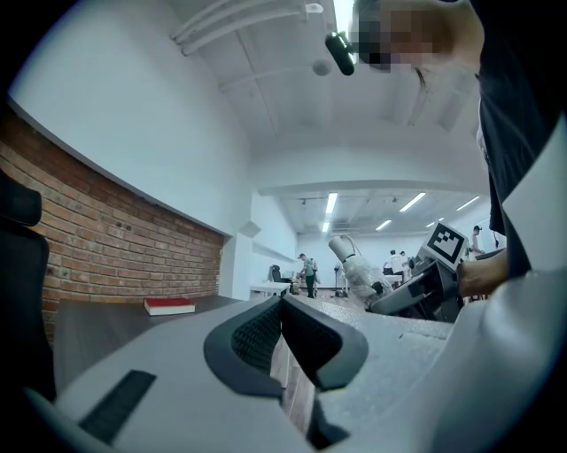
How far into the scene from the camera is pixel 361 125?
1.812m

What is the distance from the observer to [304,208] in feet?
14.912

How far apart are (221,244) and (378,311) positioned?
1.709m

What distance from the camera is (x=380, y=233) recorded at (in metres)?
5.315

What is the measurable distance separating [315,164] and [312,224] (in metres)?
4.106

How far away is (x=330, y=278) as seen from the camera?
539.0 centimetres

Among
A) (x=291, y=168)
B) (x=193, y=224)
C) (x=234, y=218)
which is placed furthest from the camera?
(x=291, y=168)

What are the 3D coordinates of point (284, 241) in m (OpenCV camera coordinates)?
(0.065, 0.447, 4.205)

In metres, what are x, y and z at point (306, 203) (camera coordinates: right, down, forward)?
(0.774, -0.772, 4.182)

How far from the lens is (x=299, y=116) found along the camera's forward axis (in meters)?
1.872

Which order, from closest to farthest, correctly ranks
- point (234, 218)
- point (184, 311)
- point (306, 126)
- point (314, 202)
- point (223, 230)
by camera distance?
point (184, 311) < point (223, 230) < point (234, 218) < point (306, 126) < point (314, 202)

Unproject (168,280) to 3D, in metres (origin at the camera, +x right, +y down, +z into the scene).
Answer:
(-0.940, 0.438, 0.860)

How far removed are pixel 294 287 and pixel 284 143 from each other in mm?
4000

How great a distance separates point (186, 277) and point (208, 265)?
1.023 feet

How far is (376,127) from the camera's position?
67.92 inches

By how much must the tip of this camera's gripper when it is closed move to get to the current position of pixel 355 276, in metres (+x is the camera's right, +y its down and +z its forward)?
(0.128, 0.039, 0.113)

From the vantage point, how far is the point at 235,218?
1673 mm

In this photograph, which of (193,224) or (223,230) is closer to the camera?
(193,224)

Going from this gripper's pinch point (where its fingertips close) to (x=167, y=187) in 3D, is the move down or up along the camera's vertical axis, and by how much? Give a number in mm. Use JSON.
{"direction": "up", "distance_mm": 351}

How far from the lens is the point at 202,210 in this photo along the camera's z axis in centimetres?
114.3

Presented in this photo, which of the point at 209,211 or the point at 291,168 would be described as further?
the point at 291,168

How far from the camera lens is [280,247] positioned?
3.704m

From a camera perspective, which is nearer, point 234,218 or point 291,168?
point 234,218

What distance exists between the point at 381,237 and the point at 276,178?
5.804 m

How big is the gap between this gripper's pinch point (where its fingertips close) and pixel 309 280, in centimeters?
456.5

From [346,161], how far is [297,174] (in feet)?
2.429

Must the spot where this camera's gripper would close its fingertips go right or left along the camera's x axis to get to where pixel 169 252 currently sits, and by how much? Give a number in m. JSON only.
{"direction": "left", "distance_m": 0.948}
